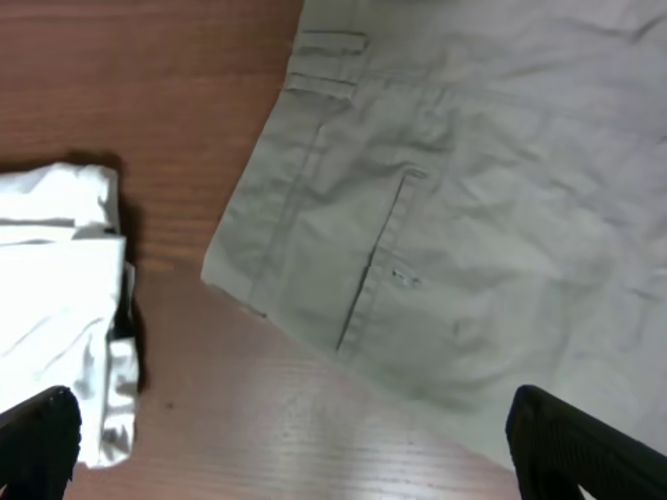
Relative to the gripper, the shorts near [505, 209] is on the right.
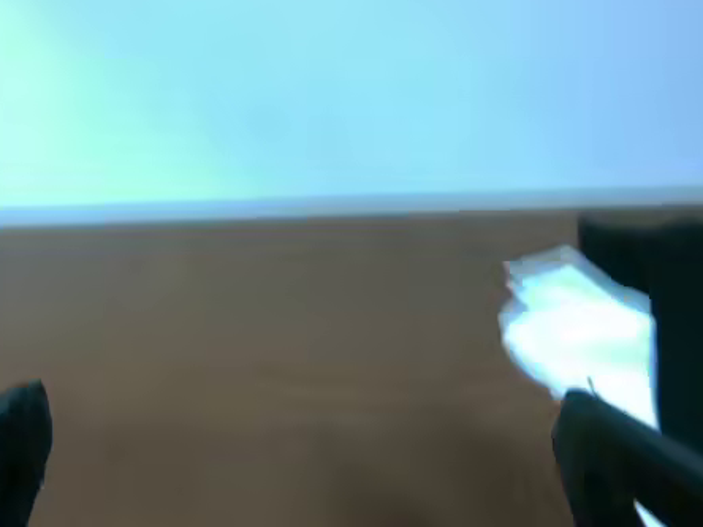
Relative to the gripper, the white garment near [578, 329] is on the right.
